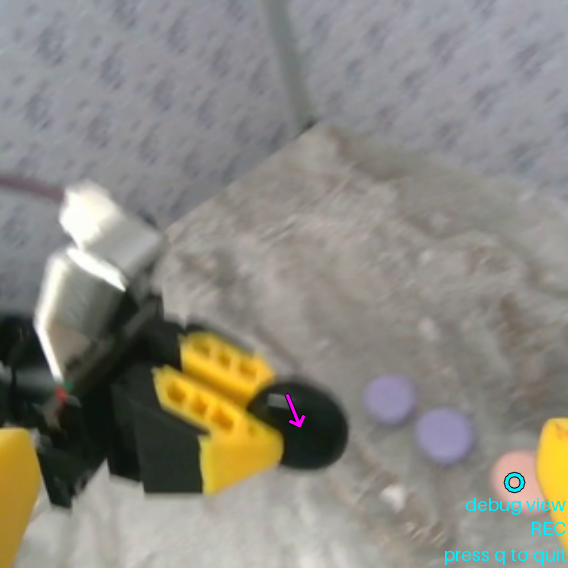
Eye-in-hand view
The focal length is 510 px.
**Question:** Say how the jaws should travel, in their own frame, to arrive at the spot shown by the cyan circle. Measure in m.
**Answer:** Right: 0.184 metres, down: 0.260 metres, forward: 0.214 metres.

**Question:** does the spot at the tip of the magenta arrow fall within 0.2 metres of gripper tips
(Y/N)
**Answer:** Y.

